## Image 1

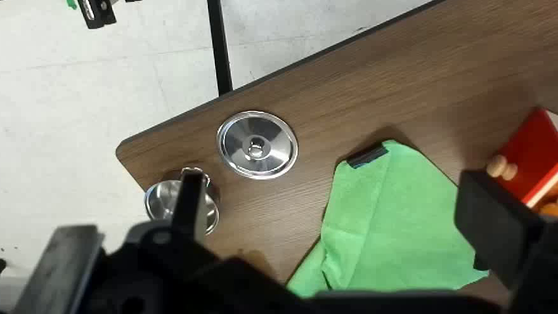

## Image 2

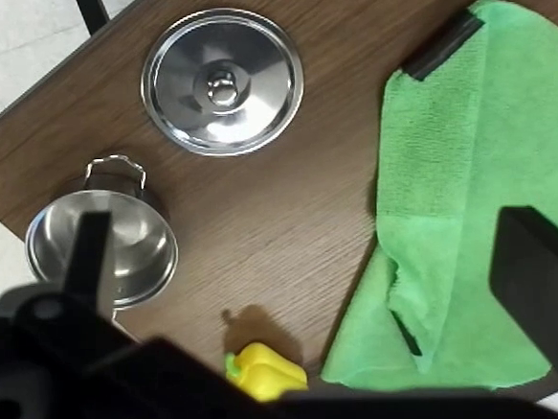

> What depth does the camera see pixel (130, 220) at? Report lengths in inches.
Estimated at 18.5in.
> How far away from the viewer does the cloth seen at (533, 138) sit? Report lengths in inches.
It's about 18.5in away.
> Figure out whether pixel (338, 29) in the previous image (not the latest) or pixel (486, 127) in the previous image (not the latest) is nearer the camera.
pixel (486, 127) in the previous image (not the latest)
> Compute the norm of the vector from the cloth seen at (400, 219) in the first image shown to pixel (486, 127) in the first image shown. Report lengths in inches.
Around 6.3in.
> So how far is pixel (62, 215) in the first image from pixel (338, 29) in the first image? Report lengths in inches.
Just about 49.8in.
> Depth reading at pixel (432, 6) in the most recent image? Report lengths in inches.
It's 16.3in away.
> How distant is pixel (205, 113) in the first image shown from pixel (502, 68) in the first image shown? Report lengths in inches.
It's about 12.7in.
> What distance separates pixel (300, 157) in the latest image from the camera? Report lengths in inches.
I'd estimate 18.3in.
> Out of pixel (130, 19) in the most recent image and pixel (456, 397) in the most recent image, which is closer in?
The nearer one is pixel (456, 397) in the most recent image.
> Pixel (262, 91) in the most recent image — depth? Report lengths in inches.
Maybe 16.9in.
